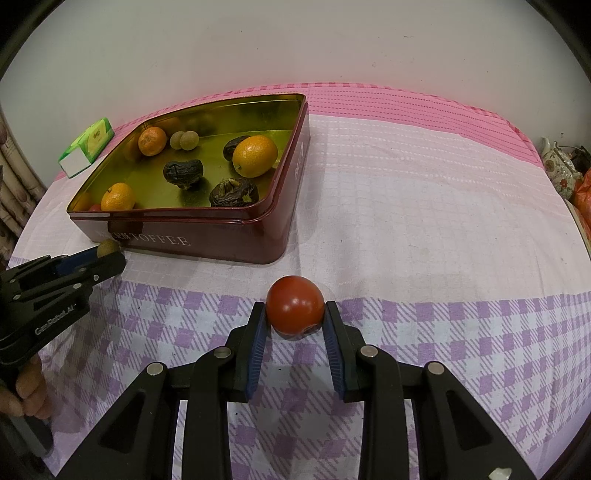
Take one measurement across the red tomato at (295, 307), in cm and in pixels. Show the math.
True span ≈ 3.0 cm
Opposite edges: (265, 307), (324, 307)
Apparent span = 324 − 265 = 59 px
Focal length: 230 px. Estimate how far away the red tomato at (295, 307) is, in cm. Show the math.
Distance = focal length × true span / apparent span = 230 × 3.0 / 59 = 11.7 cm
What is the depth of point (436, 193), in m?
0.174
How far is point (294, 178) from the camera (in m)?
0.157
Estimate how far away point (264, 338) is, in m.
0.107
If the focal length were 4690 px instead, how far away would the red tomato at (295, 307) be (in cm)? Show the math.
Distance = focal length × true span / apparent span = 4690 × 3.0 / 59 = 238.5 cm
